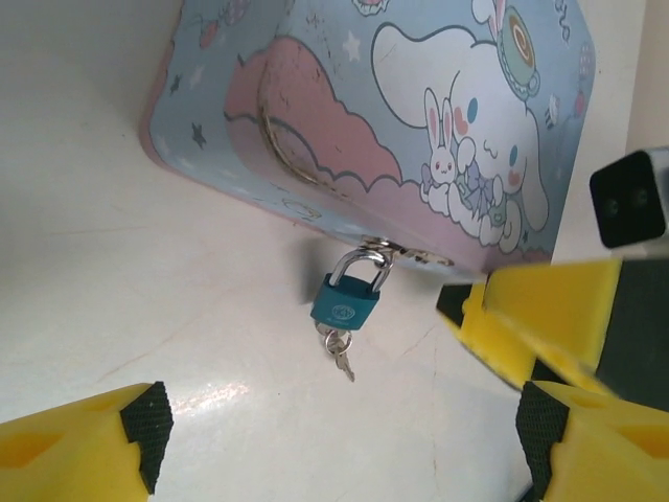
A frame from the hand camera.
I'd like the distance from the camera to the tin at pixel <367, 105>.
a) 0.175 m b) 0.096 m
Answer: b
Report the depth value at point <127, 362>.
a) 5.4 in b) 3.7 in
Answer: a
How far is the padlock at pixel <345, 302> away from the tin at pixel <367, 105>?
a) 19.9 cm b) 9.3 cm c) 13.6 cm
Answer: b
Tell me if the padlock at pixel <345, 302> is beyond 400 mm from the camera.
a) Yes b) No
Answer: b
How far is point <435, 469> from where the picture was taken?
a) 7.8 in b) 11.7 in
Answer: b
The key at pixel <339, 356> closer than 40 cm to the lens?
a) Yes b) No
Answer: a
